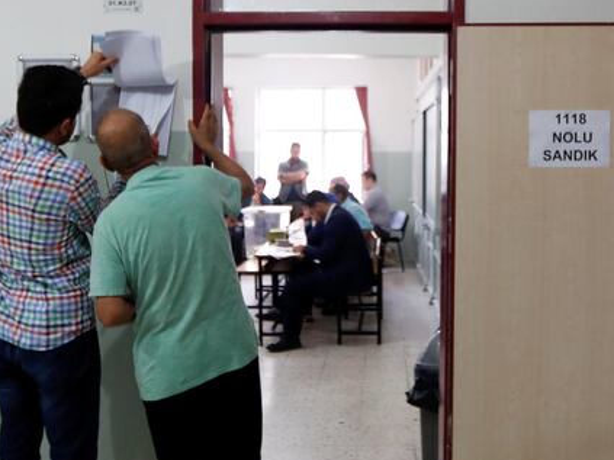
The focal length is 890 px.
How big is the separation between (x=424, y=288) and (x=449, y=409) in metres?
6.63

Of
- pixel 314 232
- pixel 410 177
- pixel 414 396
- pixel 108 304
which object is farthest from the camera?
pixel 410 177

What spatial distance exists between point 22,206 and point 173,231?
0.45 metres

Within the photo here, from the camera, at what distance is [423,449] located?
389 centimetres

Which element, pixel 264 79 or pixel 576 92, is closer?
pixel 576 92

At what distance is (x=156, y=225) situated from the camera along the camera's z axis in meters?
2.43

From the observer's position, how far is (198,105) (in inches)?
125

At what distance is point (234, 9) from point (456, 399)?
5.20ft

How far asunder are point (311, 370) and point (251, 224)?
317 centimetres

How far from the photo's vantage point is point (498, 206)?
9.96 ft

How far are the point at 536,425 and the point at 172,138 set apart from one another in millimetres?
1634

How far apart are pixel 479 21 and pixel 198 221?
1.29 meters

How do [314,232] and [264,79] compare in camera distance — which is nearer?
[314,232]

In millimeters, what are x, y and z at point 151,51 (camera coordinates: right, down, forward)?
(-531, -610, 3107)

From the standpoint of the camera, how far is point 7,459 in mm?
2681

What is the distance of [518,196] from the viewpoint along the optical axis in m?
3.03

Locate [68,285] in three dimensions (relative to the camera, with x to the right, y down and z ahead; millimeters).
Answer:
(-693, 162, 2608)

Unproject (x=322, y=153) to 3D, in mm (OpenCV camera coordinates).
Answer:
(235, -1109, 12970)

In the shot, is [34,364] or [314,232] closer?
[34,364]

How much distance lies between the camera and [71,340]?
102 inches

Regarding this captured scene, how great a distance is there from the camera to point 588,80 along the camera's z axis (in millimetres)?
2985

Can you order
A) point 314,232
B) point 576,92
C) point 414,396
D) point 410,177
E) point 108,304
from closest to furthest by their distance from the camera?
point 108,304 → point 576,92 → point 414,396 → point 314,232 → point 410,177

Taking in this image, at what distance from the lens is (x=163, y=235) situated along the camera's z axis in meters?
2.44
